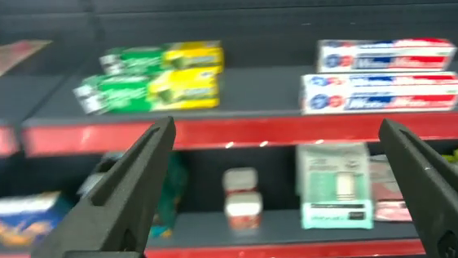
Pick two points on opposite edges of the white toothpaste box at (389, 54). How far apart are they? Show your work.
Real size ≈ 21.8 cm
Endpoints: (318, 56), (454, 54)
Size in pixels = √((454 − 318)² + (56 − 54)²) = 136 px
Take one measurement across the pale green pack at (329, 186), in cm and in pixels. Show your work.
Real size ≈ 18.2 cm
Endpoints: (296, 187), (370, 185)
Size in pixels = √((370 − 296)² + (187 − 185)²) = 74 px
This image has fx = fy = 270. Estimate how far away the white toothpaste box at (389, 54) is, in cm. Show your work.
Distance = focal length × real size ÷ size in pixels = 270 × 21.8 ÷ 136 = 43.3 cm
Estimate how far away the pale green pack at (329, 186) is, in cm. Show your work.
Distance = focal length × real size ÷ size in pixels = 270 × 18.2 ÷ 74 = 66.4 cm
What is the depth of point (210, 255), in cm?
63.0
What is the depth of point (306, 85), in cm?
35.7
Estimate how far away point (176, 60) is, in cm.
44.1
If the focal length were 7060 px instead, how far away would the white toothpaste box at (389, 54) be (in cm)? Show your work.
Distance = focal length × real size ÷ size in pixels = 7060 × 21.8 ÷ 136 = 1131.7 cm
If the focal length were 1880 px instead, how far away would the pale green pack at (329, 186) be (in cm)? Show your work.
Distance = focal length × real size ÷ size in pixels = 1880 × 18.2 ÷ 74 = 462.4 cm
